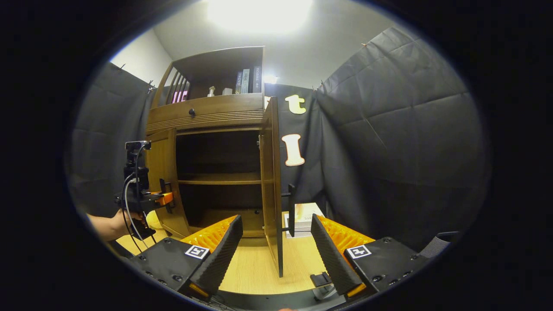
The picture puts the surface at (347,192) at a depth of 92.8 cm.
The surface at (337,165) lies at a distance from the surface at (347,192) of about 26.9 cm.
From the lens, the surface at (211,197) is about 87.6 cm away.
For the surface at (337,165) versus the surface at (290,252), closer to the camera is the surface at (290,252).
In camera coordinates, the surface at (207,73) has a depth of 71.6 cm.
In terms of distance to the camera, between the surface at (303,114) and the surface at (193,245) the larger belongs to the surface at (303,114).
